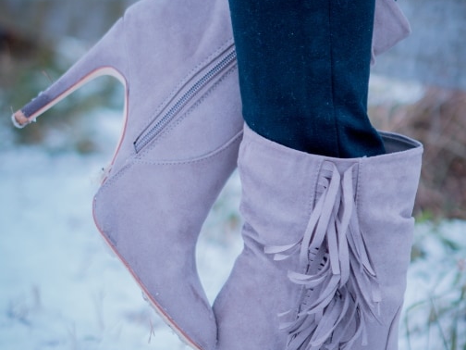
Any idea how far the boot zipper at [183, 101] is from the gray suede ankle boot at [174, 138]? In millimeters, please. -> Estimated: 26 millimeters.
So how far is the point at [238, 311] from the point at [315, 200]? In millimeters, please. -> Best guess: 98 millimeters.
Depth of the gray suede ankle boot at [174, 138] from the viewer? In millimeters, please. -> Close to 510 millimeters.
In this picture, how far from the camera is the boot zipper? In millimeters, please. -> Its depth is about 513 millimeters.
